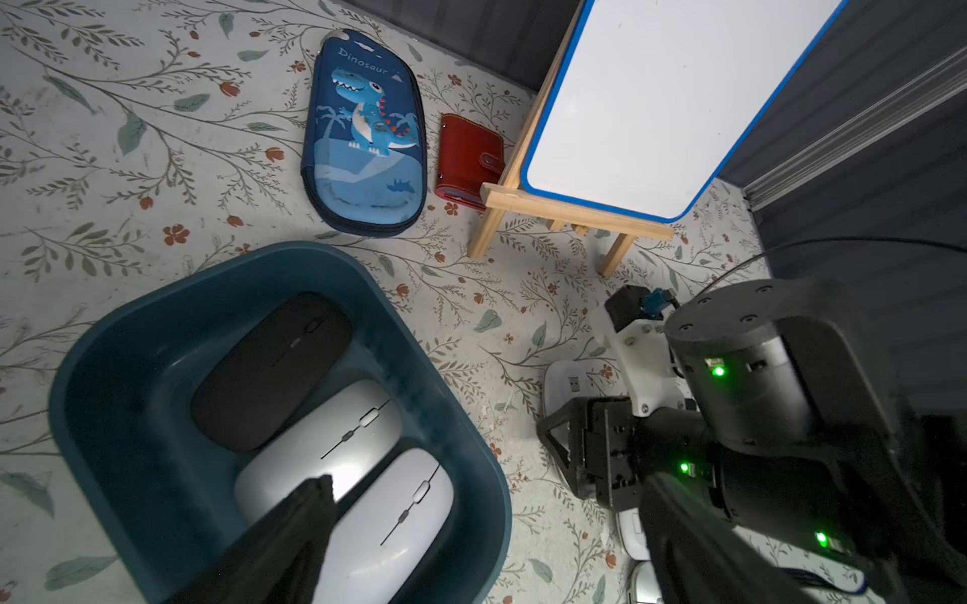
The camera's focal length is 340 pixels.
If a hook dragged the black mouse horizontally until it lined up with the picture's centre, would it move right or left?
right
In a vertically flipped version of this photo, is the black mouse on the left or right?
left
